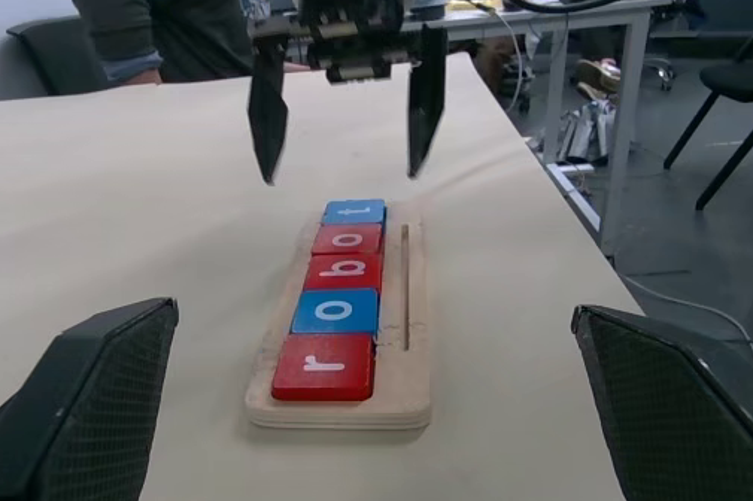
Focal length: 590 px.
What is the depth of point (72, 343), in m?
0.076
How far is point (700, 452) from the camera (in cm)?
6.9
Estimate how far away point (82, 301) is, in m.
0.275
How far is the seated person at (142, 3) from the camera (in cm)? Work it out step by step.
Actual size ≈ 29.8 cm
Edge pixels: (73, 3), (239, 3)
Size in the image = 239 − 73 = 166 px
Distance = focal length × actual size / size in the image = 590 × 29.8 / 166 = 105.9 cm
